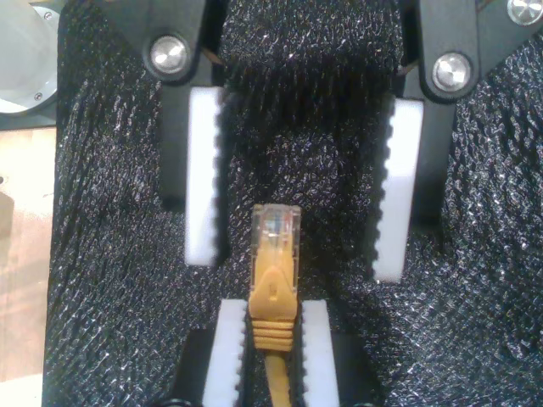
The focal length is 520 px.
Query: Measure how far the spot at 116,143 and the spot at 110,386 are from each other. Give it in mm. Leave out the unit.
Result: 264
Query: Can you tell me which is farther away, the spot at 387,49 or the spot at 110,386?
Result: spot at 387,49
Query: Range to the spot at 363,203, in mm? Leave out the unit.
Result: 392
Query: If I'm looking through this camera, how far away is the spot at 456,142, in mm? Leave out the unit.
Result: 391
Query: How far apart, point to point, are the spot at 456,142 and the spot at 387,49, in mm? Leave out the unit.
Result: 91
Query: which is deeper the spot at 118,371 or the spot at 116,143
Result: spot at 116,143
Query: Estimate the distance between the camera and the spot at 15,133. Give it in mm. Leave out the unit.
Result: 542
